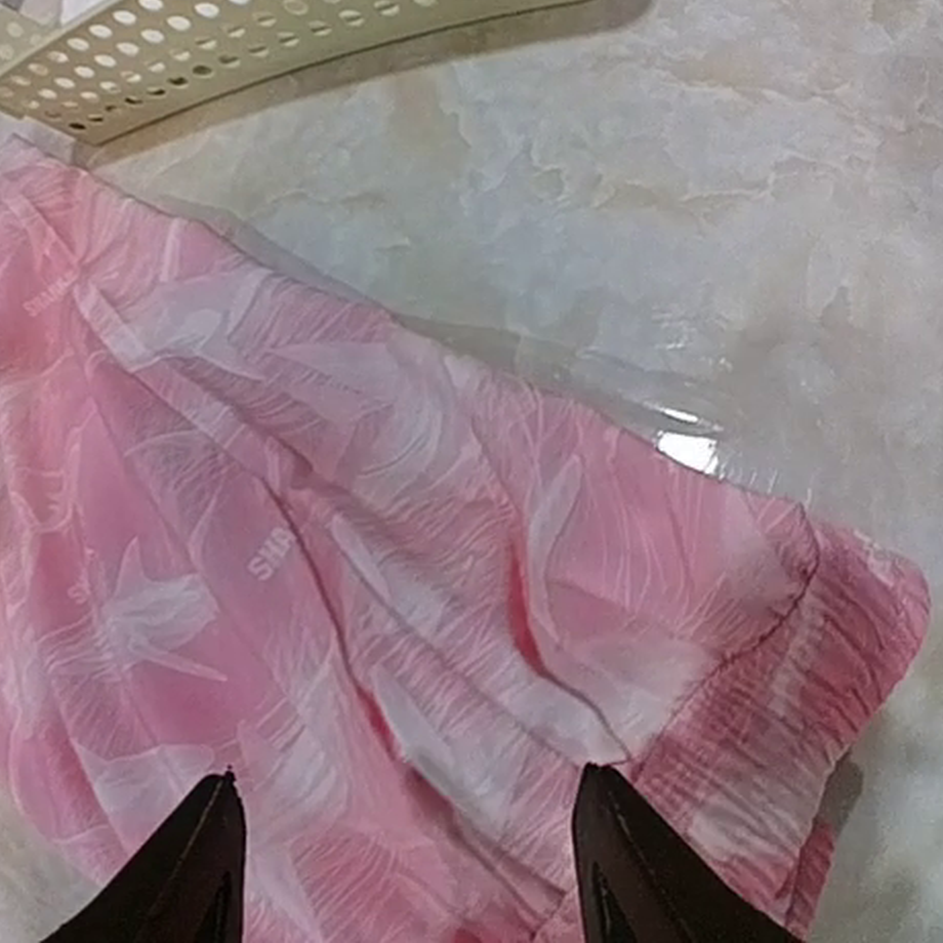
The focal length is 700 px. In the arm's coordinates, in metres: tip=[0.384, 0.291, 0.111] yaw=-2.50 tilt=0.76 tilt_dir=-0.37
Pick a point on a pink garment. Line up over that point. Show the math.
Pink garment: pixel (208, 521)
Spot straight below the gripper: (574, 697)
Offset right in the picture ≈ -0.098 m
Offset up in the picture ≈ 0.052 m
Picture right, in the arm's axes = (cos(yaw), sin(yaw)) = (cos(-2.50), sin(-2.50)) = (-0.801, -0.598)
Picture up, in the arm's axes = (-sin(yaw), cos(yaw)) = (0.598, -0.801)
Move = offset right * picture right + offset up * picture up = -0.098 * (-0.801, -0.598) + 0.052 * (0.598, -0.801) = (0.110, 0.017) m
Goal = tip + move = (0.384, 0.291) + (0.110, 0.017) = (0.494, 0.308) m
Length of the move = sqrt(0.110^2 + 0.017^2) = 0.111 m
Lined up before moving (within 0.02 m)? 0.111 >= 0.02, so no
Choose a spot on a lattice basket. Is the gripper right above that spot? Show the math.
Lattice basket: pixel (208, 29)
Spot straight below the gripper: (574, 697)
Offset right in the picture ≈ -0.107 m
Offset up in the picture ≈ 0.240 m
Picture right, in the arm's axes = (cos(yaw), sin(yaw)) = (cos(-2.50), sin(-2.50)) = (-0.801, -0.598)
Picture up, in the arm's axes = (-sin(yaw), cos(yaw)) = (0.598, -0.801)
Move = offset right * picture right + offset up * picture up = -0.107 * (-0.801, -0.598) + 0.240 * (0.598, -0.801) = (0.229, -0.128) m
Goal = tip + move = (0.384, 0.291) + (0.229, -0.128) = (0.613, 0.163) m
Length of the move = sqrt(0.229^2 + (-0.128)^2) = 0.262 m
Lined up (within 0.02 m)? 0.262 >= 0.02, so no
